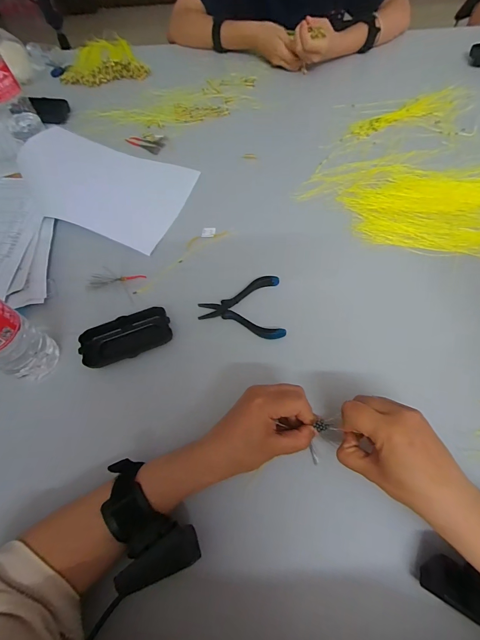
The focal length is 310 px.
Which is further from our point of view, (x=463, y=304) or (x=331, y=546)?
(x=463, y=304)

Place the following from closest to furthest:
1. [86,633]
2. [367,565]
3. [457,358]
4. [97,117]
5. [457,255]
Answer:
[86,633] < [367,565] < [457,358] < [457,255] < [97,117]

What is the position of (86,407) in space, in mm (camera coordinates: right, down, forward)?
(-184, 105, 376)

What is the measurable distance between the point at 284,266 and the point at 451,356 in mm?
242

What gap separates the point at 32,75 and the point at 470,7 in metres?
1.24

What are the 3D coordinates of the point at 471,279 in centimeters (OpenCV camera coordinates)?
(31.4, -5.5, 42.6)

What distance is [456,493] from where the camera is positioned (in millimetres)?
246

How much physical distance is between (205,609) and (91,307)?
371 mm

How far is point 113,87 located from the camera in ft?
2.23

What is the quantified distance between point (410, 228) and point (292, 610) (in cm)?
51.1

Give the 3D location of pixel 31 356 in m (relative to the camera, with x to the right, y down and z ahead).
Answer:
(-0.242, 0.043, 0.363)

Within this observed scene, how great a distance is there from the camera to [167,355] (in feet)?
1.30

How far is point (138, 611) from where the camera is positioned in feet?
0.97

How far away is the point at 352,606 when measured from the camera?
1.003 feet

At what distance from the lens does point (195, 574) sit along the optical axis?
32.1 cm

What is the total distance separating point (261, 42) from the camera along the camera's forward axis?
2.198 ft

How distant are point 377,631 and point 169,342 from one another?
14.02 inches

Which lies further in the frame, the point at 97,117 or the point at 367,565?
the point at 97,117

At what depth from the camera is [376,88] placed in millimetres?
644

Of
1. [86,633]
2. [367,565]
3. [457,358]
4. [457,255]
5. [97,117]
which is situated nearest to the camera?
[86,633]

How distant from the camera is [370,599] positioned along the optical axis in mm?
303

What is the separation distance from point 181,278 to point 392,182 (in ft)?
1.26

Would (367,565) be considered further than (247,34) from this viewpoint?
No
